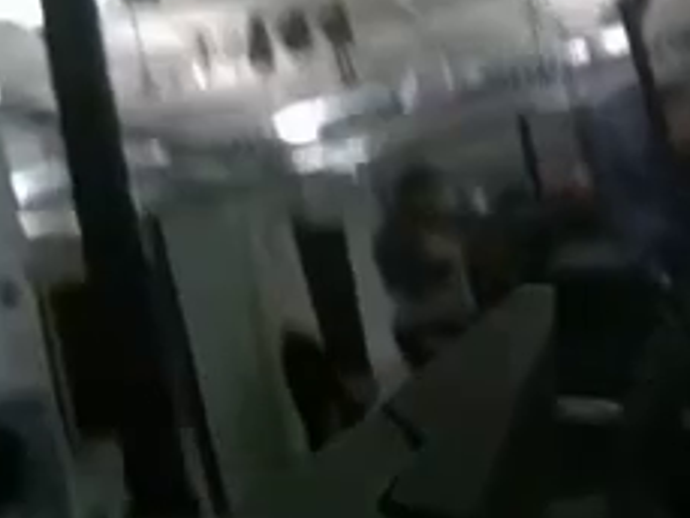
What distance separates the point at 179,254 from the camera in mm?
4477

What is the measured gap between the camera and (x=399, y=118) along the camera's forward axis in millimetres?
4772

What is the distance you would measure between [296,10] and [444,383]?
4.914 m

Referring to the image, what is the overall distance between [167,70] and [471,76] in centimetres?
141.4

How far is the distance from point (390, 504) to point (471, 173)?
466.2 cm

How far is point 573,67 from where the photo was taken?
4.528 meters

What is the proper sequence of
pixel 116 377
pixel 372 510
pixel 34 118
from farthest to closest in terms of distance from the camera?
pixel 34 118
pixel 116 377
pixel 372 510

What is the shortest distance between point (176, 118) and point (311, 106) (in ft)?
2.111

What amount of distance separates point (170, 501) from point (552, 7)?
4.150 metres

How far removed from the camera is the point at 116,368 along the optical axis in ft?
2.613

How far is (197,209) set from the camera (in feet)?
15.370

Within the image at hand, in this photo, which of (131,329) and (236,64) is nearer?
(131,329)

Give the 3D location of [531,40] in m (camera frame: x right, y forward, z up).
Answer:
(0.886, 4.578, 1.042)

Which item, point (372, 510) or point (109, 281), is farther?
point (109, 281)

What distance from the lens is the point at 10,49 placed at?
4.283 meters

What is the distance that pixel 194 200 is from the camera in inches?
193.51

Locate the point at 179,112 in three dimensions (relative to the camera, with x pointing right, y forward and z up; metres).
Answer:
(-0.772, 4.967, 0.714)

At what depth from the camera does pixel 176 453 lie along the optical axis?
792 mm

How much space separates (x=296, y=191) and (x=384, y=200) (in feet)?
1.406

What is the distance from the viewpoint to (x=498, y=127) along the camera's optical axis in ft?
15.217

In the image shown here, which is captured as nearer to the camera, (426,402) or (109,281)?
(426,402)

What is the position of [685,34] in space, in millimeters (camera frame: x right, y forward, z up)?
(1697, 4657, 1122)

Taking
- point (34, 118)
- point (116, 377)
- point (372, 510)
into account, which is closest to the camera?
point (372, 510)
